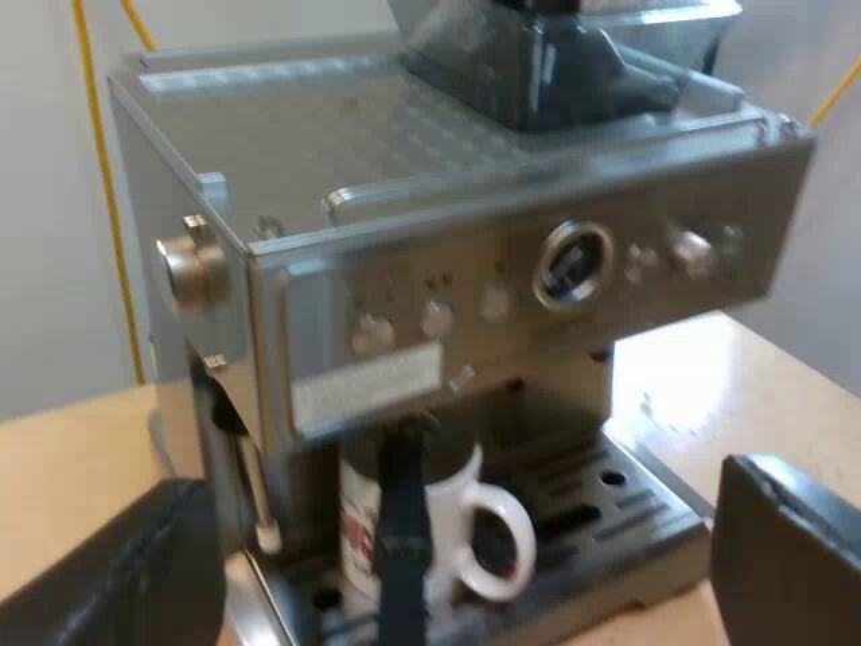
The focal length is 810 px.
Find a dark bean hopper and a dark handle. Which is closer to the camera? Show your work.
Dark bean hopper: pixel (565, 54), depth: about 38.6 cm
Dark handle: pixel (400, 539), depth: about 34.1 cm
Depths: 34.1 < 38.6
Closer to the camera: dark handle
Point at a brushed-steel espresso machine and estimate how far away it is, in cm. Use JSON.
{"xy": [404, 268], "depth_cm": 32.3}
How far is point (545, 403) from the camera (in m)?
0.593
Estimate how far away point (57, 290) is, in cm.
94.1
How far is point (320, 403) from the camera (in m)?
0.337
